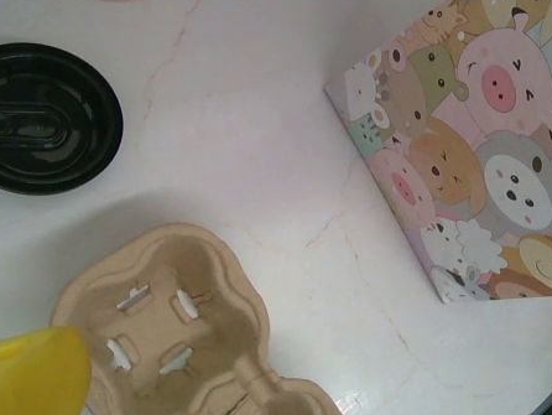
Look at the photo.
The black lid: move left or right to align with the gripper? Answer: Right.
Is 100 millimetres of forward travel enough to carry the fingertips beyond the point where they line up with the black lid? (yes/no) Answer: No.
